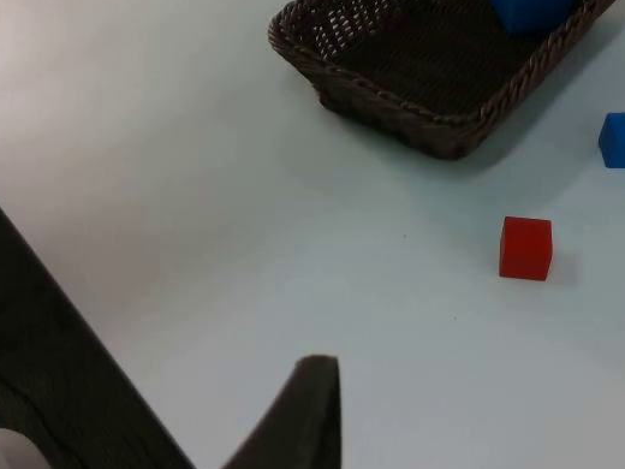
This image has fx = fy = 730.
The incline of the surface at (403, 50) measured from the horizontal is 0°.
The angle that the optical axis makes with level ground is 51°.
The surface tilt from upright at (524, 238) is 78°.
